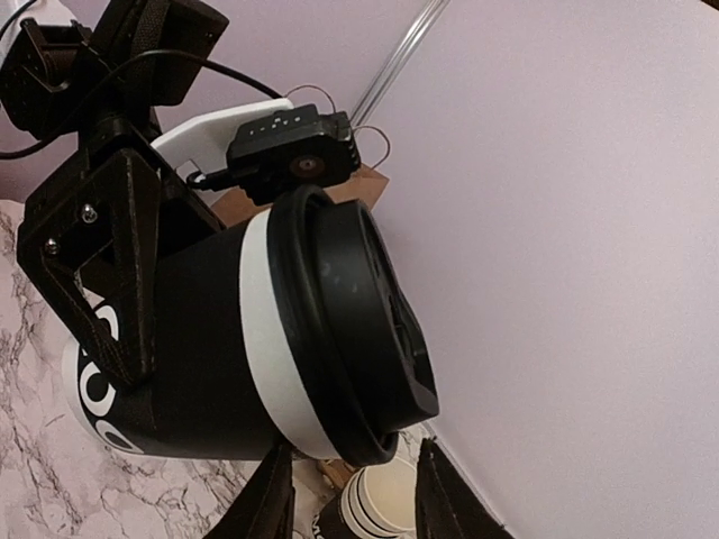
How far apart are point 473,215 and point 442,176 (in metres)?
0.107

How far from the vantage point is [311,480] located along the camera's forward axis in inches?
18.16

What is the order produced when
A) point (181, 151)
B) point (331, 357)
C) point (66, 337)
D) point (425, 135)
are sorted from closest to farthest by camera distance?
point (331, 357) < point (181, 151) < point (66, 337) < point (425, 135)

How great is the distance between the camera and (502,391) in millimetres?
619

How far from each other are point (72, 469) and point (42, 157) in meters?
0.523

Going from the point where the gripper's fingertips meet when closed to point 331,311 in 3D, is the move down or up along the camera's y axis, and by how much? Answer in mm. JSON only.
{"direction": "up", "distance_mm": 42}

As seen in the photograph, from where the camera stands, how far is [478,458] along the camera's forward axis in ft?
2.071

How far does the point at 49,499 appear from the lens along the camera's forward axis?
252 mm

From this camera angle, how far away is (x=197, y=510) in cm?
34.4

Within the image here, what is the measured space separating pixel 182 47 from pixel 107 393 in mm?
169

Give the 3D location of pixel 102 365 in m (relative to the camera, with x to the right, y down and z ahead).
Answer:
(-0.077, 0.031, 0.101)

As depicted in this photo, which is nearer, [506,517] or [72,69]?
[72,69]

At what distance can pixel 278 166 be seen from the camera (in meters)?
0.158

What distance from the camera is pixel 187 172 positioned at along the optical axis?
172mm

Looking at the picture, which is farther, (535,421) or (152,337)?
(535,421)

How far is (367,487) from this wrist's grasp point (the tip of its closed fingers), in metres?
0.288

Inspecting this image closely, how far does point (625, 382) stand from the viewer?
0.479 m

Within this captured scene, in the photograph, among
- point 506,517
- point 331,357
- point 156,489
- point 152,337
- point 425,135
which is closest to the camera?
point 331,357

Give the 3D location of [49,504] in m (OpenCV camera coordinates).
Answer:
(-0.293, 0.233, 0.248)

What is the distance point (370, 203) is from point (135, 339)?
52.2 cm

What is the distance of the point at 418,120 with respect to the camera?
0.786 m

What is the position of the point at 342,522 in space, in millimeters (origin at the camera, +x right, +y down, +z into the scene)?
(-8, 266, 343)

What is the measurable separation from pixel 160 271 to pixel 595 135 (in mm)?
672

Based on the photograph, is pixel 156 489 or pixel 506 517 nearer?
pixel 156 489

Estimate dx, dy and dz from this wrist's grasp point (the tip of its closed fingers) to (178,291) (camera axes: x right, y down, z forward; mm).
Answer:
(-50, -45, 10)

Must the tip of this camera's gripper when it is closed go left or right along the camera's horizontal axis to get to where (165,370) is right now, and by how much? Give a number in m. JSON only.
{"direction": "left", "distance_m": 0.053}

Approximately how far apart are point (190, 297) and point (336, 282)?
0.043 metres
